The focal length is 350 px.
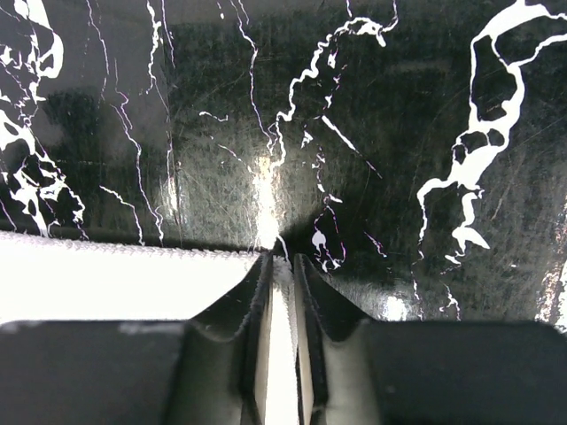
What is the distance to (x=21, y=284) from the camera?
19.1cm

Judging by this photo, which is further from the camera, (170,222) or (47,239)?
(47,239)

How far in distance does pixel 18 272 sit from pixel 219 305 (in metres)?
0.164

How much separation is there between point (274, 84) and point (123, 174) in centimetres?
8.7

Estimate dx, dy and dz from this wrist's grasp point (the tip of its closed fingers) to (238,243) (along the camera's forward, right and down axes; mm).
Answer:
(10, -20, -7)

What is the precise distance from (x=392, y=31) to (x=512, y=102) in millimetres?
46

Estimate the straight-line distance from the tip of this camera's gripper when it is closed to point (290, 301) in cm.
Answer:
1.8

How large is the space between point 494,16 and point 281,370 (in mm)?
159

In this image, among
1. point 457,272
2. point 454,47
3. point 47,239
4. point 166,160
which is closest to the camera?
point 454,47

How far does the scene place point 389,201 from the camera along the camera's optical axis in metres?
0.133

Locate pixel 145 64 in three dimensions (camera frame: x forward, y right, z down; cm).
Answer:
(14.5, -6.0, -6.4)

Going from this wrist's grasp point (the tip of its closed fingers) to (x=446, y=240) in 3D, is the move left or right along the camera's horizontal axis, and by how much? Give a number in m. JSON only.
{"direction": "right", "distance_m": 0.062}

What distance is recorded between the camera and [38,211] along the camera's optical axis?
19.1 centimetres

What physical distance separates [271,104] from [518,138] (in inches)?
3.45

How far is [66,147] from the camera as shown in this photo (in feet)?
0.562

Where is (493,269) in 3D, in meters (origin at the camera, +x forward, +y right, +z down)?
(0.129, 0.078, 0.020)

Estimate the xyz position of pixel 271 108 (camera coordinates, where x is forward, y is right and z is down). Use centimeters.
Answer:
(13.6, -0.6, -4.2)

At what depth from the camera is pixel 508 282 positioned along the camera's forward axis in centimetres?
12.9

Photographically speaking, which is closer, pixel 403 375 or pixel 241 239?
pixel 403 375

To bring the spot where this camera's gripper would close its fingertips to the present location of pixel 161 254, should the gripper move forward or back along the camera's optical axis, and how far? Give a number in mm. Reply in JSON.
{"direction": "forward", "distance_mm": 20}

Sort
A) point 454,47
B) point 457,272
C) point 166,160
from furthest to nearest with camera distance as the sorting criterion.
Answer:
1. point 166,160
2. point 457,272
3. point 454,47

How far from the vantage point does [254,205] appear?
15.1cm

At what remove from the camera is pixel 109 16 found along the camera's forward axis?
143 mm

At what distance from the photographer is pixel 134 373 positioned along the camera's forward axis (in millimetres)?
33

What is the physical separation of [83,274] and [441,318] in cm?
17.4

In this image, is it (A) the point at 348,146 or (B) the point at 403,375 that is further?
(A) the point at 348,146

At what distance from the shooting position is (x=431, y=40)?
0.371ft
